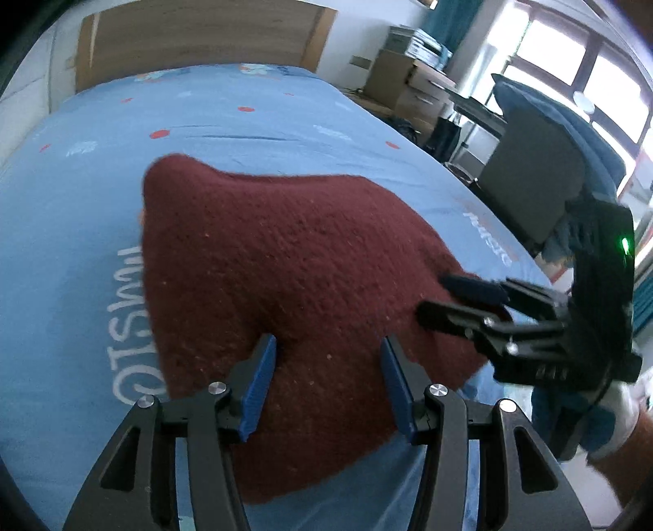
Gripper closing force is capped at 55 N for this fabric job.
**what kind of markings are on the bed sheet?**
white lettering and scattered reddish dots

**What's the z-distance of the blue bed sheet at 244,122 from the camera? Measure in centimetres. Digits only.**
45.6

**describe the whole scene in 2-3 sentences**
It's a bedroom with a wooden-headboard bed covered in a blue sheet, and a dark red cloth item lies on top. Two black grippers reach in, one at the bottom edge with blue-lined fingers and one on the right near a gloved hand. Behind the bed are a small cabinet, a chair with blue fabric over it and bright windows.

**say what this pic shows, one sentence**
A gripper is held over a bed with a dark red fuzzy piece of fabric lying on a blue sheet, and another gripper is visible on the right.

**what depth is the dark red knitted garment at 285,286 at
Measure in centimetres. Digits only.**
13.6

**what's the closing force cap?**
55 N

